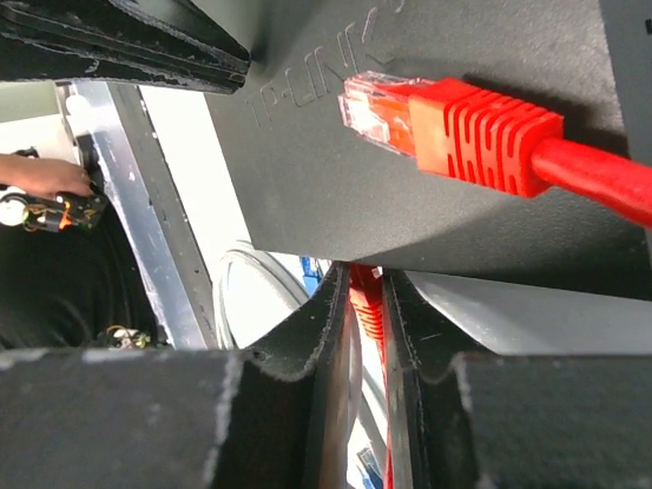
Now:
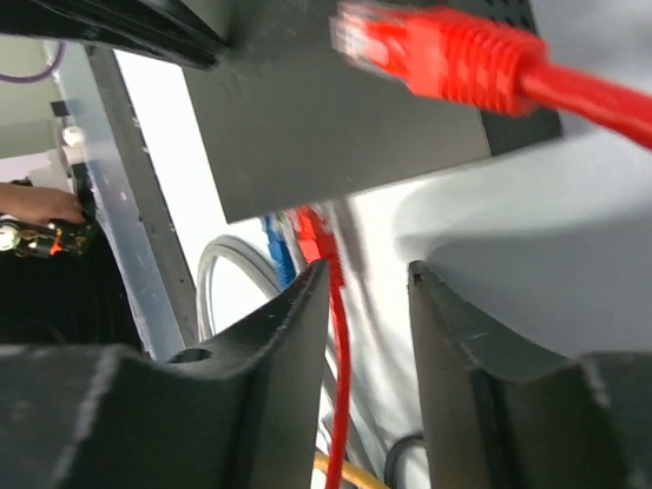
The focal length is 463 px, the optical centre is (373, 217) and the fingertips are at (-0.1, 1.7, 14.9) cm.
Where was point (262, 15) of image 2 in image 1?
[302, 35]
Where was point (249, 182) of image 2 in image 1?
[280, 215]
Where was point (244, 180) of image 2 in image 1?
[276, 214]
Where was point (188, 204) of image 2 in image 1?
[204, 200]
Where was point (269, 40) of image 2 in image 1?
[310, 65]
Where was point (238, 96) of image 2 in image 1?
[268, 119]
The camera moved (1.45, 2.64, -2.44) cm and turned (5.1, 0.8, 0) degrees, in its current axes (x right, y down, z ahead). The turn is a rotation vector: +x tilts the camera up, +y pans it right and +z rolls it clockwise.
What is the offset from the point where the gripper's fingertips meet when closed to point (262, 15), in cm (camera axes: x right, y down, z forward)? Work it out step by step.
Same point in image 1: (302, 35)
Lens distortion: small
With the camera's turn undone = (302, 35) rotated by (-5.1, -0.8, 0) degrees = (298, 81)
Disparity in y = 81 - 15 = 66 px
Pixels from centre = 81 - 217 = -136 px
Depth = (focal length * move down - pixels from centre * move ahead) / disparity = (463 * 2.64 - (-136) * (-2.44)) / 66 = (1222.32 - 331.84) / 66 = 890.48 / 66 = 13.5 cm
Right of the camera = (x - centre x) * depth / focal length = (262 - 373) * 13.5 / 463 = -3.2 cm
Down from the camera = (y - centre y) * depth / focal length = (15 - 217) * 13.5 / 463 = -5.9 cm
From the fingertips = (right, down, depth) - fingertips = (-3.2, -5.9, 13.5) - (-0.1, 1.7, 14.9) = (-3.1, -7.6, -1.4) cm
Between the fingers? no
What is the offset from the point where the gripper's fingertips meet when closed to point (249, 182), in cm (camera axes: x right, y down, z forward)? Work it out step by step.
Same point in image 1: (280, 215)
Lens distortion: small
With the camera's turn undone = (280, 215) rotated by (-5.1, -0.8, 0) degrees = (273, 256)
Disparity in y = 256 - 182 = 74 px
Pixels from centre = 256 - 217 = 39 px
Depth = (focal length * move down - pixels from centre * move ahead) / disparity = (463 * 2.64 - 39 * (-2.44)) / 74 = (1222.32 - (-95.16)) / 74 = 1317.48 / 74 = 17.8 cm
Right of the camera = (x - centre x) * depth / focal length = (249 - 373) * 17.8 / 463 = -4.8 cm
Down from the camera = (y - centre y) * depth / focal length = (182 - 217) * 17.8 / 463 = -1.3 cm
From the fingertips = (right, down, depth) - fingertips = (-4.8, -1.3, 17.8) - (-0.1, 1.7, 14.9) = (-4.7, -3.0, 2.9) cm
Between the fingers? no
